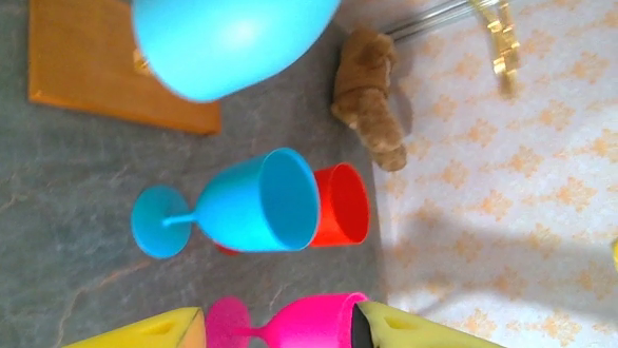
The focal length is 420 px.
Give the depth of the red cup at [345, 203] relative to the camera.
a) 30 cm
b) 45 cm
b
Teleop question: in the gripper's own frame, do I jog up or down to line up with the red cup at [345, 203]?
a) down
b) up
a
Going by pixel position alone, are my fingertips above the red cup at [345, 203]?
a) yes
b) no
b
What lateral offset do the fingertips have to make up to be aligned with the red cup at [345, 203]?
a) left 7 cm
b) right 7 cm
b
